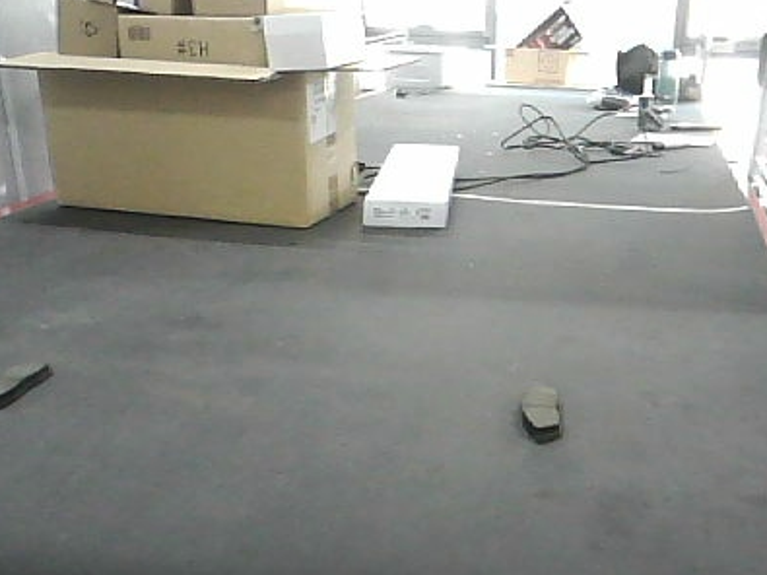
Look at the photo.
How far from the white box at [410, 193] is the large cardboard box at [177, 140]? No need to be exact.
32 centimeters.
Please tell me the depth of the white box at [410, 193] as seen from the camera. No need to be exact.
135 centimeters.
I need the length of the large cardboard box at [177, 140]. No need to be exact.
42 centimeters.
What distance is the large cardboard box at [177, 140] from the camera at? No need to be exact.
128 centimeters.
